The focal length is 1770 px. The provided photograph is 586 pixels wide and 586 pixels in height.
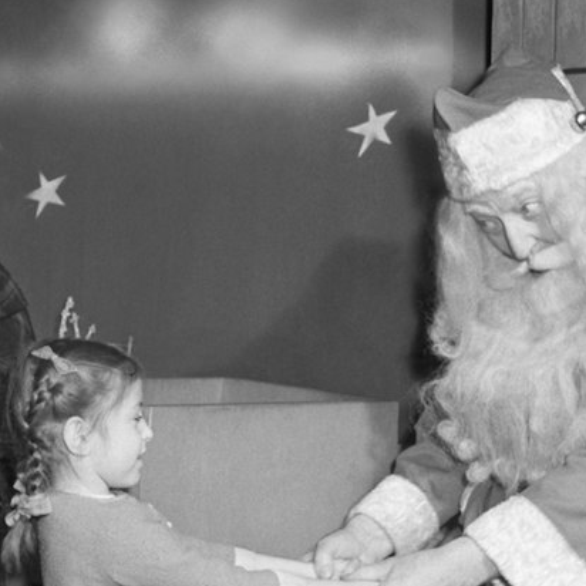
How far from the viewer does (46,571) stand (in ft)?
9.92

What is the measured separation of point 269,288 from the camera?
15.2ft

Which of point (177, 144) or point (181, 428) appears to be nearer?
point (181, 428)

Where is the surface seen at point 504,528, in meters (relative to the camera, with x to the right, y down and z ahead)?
(0.36, 0.40, 2.99)

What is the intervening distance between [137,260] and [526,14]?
1517 millimetres

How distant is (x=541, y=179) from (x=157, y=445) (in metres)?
0.91

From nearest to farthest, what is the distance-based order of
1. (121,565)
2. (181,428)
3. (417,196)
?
(121,565)
(181,428)
(417,196)

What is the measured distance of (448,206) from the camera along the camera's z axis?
3499 mm

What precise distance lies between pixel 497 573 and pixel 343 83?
1736 mm

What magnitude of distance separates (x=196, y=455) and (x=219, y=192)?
1369 mm

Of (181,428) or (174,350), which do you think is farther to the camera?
(174,350)

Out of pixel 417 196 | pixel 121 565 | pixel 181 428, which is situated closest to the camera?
pixel 121 565

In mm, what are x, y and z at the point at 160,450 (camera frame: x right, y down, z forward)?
(-262, 309, 3475)

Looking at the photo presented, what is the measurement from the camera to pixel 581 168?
3.18m

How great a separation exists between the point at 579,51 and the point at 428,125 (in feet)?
2.04

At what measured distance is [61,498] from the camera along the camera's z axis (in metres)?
2.96

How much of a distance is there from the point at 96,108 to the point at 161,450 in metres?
1.83

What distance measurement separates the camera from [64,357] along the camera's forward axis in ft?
9.65

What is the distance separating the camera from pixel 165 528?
2.98 metres

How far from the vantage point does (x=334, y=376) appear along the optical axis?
4.47m

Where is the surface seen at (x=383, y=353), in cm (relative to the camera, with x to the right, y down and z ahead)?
(22, 15, 436)

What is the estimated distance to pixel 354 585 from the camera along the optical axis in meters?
3.04

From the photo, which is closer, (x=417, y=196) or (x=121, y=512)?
(x=121, y=512)
